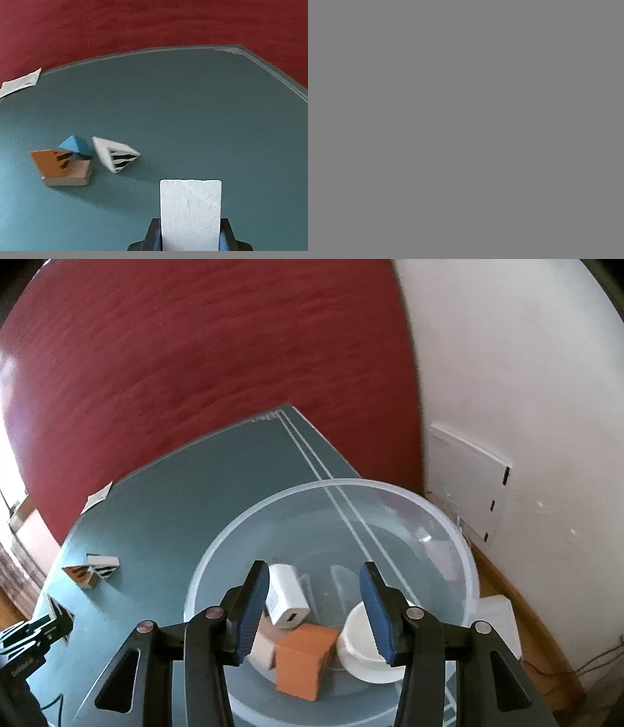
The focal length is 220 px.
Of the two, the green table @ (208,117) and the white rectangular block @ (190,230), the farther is the green table.
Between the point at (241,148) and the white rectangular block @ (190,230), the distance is 0.199 m.
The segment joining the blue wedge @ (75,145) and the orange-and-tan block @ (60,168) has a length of 0.041 m.
